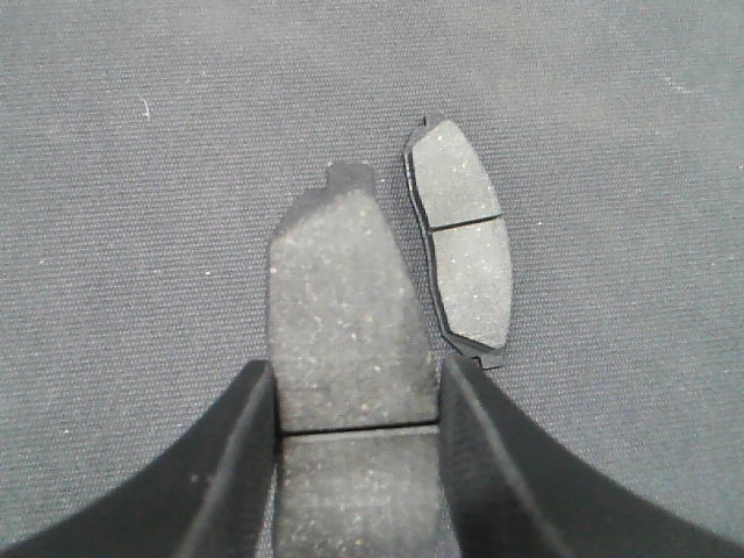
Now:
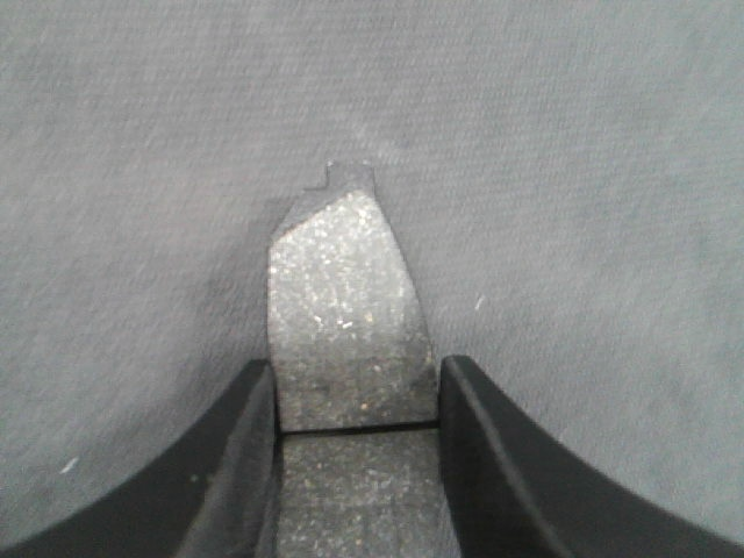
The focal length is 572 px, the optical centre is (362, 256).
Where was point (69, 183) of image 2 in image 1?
[542, 102]
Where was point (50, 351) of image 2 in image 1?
[536, 175]
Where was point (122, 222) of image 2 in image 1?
[565, 120]
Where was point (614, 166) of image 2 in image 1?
out of view
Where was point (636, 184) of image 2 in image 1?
out of view
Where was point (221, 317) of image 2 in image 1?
[613, 167]
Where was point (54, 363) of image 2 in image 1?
[538, 181]
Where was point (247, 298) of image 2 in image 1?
[625, 158]
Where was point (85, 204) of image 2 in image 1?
[549, 111]
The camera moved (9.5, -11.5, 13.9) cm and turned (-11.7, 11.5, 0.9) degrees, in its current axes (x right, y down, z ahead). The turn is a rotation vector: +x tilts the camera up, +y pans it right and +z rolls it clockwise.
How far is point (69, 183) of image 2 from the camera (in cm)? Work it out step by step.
Match in image 1: (542, 102)
Lens distortion: small
Without the rotation = (542, 102) rotated by (11.7, -11.5, -0.9) degrees = (427, -25)
Parallax in x = 427 - 69 = 358 px
Pixels from centre = 427 - 362 = 65 px
Depth = (focal length × move right - pixels from centre × move ahead) / parallax = (572 × 9.5 - 65 × 13.9) / 358 = (5434 - 903.5) / 358 = 4530.5 / 358 = 12.7 cm
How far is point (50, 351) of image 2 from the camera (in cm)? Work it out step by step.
Match in image 1: (536, 175)
Lens distortion: small
Without the rotation = (536, 175) rotated by (11.7, -11.5, -0.9) degrees = (419, 54)
Parallax in x = 419 - 50 = 369 px
Pixels from centre = 419 - 362 = 57 px
Depth = (focal length × move right - pixels from centre × move ahead) / parallax = (572 × 9.5 - 57 × 13.9) / 369 = (5434 - 792.3) / 369 = 4641.7 / 369 = 12.6 cm
